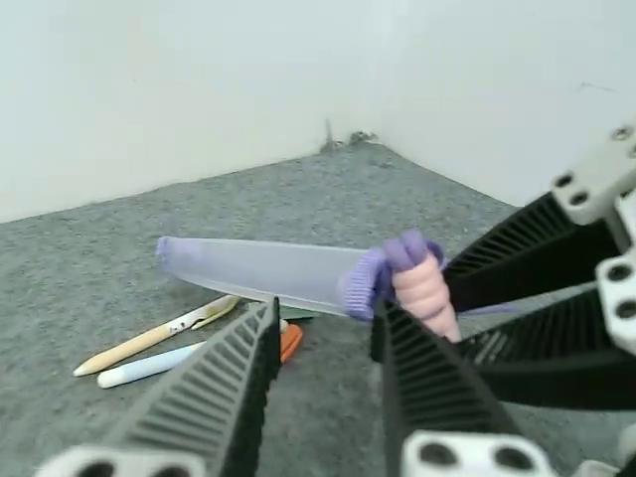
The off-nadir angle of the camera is 59°.
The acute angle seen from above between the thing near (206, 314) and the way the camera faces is 40°.
